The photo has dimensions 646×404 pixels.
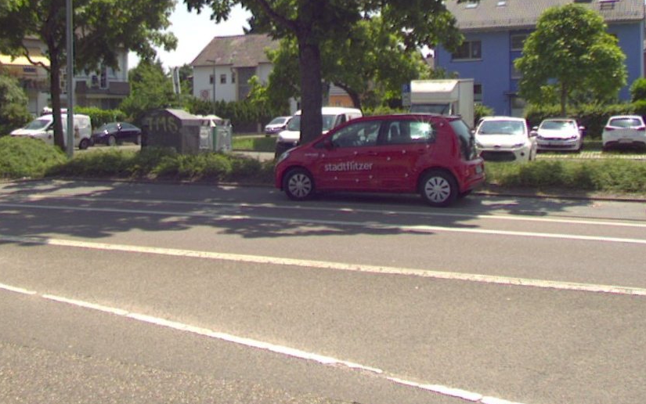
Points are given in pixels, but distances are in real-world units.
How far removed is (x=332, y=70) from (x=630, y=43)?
20584 mm

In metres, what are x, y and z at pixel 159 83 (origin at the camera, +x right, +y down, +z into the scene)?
(-11.65, -8.13, 54.33)

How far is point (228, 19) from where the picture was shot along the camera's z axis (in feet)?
66.5

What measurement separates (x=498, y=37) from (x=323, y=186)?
134ft

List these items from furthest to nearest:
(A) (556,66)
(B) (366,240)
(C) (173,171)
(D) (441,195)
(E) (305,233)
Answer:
(A) (556,66), (C) (173,171), (D) (441,195), (E) (305,233), (B) (366,240)

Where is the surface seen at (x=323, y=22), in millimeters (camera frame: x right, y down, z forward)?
(12, -3674, 16359)

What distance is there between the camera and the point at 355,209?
13493mm

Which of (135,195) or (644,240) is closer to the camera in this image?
(644,240)

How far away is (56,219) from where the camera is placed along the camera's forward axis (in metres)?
11.6

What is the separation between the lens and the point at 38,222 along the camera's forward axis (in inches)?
435

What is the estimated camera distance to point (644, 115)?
41623mm

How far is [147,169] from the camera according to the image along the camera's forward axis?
58.9ft

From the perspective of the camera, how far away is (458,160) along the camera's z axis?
1276 cm

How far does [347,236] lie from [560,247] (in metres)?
2.47

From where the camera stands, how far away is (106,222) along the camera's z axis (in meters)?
11.2

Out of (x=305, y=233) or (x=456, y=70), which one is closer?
(x=305, y=233)

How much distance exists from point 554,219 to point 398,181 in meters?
2.38

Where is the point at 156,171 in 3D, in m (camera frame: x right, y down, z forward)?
(-3.89, -0.67, 18.01)

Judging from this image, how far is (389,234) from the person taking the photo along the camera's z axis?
10.4 metres

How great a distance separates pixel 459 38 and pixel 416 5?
499 cm

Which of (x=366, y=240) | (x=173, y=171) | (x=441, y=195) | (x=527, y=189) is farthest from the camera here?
(x=173, y=171)

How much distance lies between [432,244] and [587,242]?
6.29 ft

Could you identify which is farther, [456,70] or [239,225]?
[456,70]
